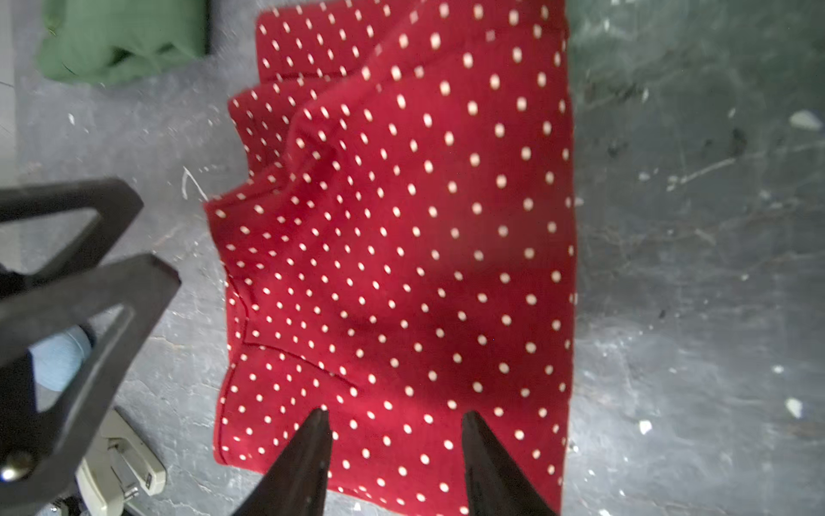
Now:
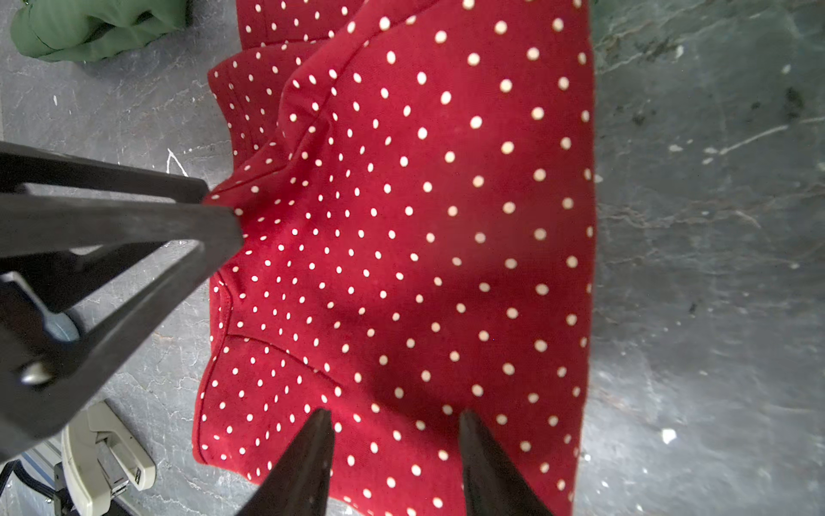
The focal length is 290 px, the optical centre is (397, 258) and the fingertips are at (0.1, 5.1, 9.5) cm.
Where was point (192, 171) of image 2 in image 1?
[208, 188]
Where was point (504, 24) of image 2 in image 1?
[497, 79]
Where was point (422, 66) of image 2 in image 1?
[428, 111]
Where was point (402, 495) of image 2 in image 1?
[413, 482]
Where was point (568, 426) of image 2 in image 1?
[556, 417]
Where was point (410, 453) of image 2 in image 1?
[419, 444]
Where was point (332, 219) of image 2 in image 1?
[342, 237]
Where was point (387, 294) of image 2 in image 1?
[396, 304]
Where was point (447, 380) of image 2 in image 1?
[452, 379]
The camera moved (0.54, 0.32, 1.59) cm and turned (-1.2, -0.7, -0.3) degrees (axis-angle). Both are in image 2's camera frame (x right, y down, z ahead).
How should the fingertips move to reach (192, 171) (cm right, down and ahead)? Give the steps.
Match in image 1: (208, 188)
Lens distortion: small
Without the rotation = (208, 188) rotated by (1.2, 0.7, 0.3) degrees = (212, 181)
Parallax in x = 212 − 192 = 20 px
Pixels from centre = 212 − 397 = -185 px
Depth = (focal length × move right − pixels from centre × move ahead) ÷ parallax = (290 × 0.54 − (-185) × 1.59) ÷ 20 = (156.6 − (-294.15)) ÷ 20 = 450.75 ÷ 20 = 22.5 cm
Right of the camera ≈ -15.9 cm
Down from the camera ≈ -6.3 cm
Offset = (right, down, depth) − fingertips = (-15.9, -6.3, 22.5) − (0.1, 5.1, 9.5) = (-16.0, -11.4, 13.0) cm
Between the fingers? no
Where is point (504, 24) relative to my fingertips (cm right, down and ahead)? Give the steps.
Match in image 1: (497, 79)
Lens distortion: small
Without the rotation = (497, 79) rotated by (1.2, 0.7, 0.3) degrees = (503, 70)
Parallax in y = 70 − 24 = 46 px
Pixels from centre = 70 − 258 = -188 px
Depth = (focal length × move down − pixels from centre × move ahead) ÷ parallax = (290 × 0.32 − (-188) × 1.59) ÷ 46 = (92.8 − (-298.92)) ÷ 46 = 391.72 ÷ 46 = 8.5 cm
Right of the camera ≈ 3.2 cm
Down from the camera ≈ -6.4 cm
Offset = (right, down, depth) − fingertips = (3.2, -6.4, 8.5) − (0.1, 5.1, 9.5) = (3.1, -11.5, -1.0) cm
Between the fingers? no
